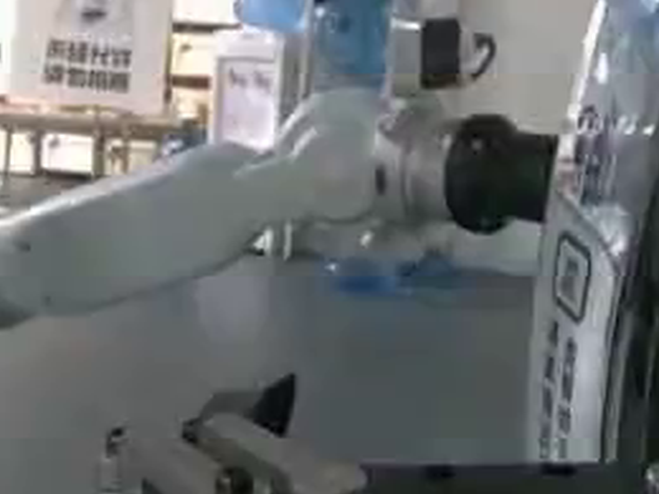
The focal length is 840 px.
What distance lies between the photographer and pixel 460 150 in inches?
18.63

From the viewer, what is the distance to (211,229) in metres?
0.55

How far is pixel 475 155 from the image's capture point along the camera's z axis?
1.543 feet

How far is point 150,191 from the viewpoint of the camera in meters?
0.56
